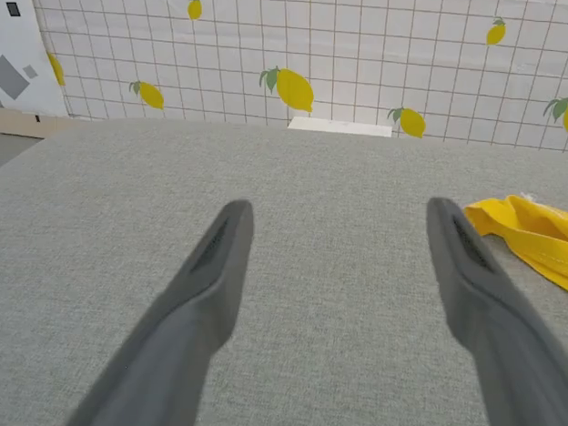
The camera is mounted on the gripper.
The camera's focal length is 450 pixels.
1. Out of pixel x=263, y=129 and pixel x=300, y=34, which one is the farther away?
Pixel x=300, y=34.
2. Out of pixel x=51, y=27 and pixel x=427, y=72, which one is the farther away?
Pixel x=51, y=27.
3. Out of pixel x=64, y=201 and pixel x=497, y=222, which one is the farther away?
Pixel x=64, y=201.
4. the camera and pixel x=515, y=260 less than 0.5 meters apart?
Yes.
